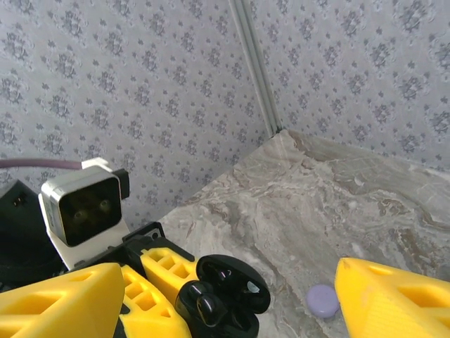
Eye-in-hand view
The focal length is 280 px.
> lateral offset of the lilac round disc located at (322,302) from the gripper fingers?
right: 144 mm
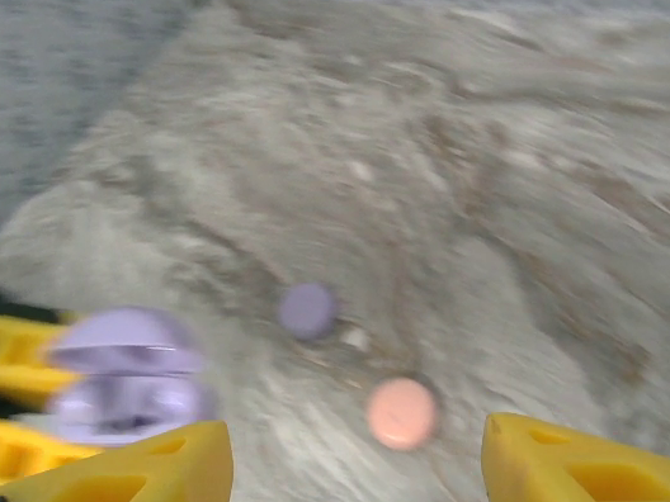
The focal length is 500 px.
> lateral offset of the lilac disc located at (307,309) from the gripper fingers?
left: 38 mm
